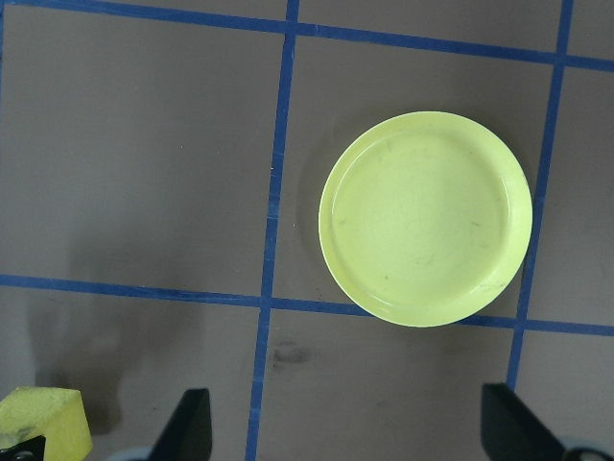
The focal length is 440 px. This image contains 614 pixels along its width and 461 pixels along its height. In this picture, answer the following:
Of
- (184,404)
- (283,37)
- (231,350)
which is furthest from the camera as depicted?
(231,350)

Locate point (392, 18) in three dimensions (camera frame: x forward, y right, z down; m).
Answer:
(0.373, 0.069, -0.178)

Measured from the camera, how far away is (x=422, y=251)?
0.396 m

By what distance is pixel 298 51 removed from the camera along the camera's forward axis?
374mm

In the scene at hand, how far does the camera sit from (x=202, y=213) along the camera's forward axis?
0.387 meters

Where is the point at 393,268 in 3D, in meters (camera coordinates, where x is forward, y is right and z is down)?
(0.397, 0.074, 0.034)

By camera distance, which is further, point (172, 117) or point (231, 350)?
point (231, 350)

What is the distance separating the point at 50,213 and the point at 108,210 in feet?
0.164

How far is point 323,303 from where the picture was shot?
0.401m

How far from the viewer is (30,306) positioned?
0.391 m

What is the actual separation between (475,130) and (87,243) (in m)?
0.347

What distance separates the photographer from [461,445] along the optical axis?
0.424 metres

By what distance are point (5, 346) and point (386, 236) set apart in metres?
0.354

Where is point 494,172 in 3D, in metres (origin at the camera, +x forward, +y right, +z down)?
(0.386, 0.160, -0.050)

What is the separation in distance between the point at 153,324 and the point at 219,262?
81 mm

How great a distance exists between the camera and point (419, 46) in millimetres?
377

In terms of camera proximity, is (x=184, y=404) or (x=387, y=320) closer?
(x=184, y=404)

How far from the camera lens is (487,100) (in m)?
0.385

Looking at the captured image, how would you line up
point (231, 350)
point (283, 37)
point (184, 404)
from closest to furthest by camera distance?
point (184, 404)
point (283, 37)
point (231, 350)

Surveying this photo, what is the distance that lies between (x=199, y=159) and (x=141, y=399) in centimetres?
22.4

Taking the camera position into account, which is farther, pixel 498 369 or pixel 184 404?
pixel 498 369

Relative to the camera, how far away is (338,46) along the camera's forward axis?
14.74 inches

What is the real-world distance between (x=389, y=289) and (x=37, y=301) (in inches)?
12.30
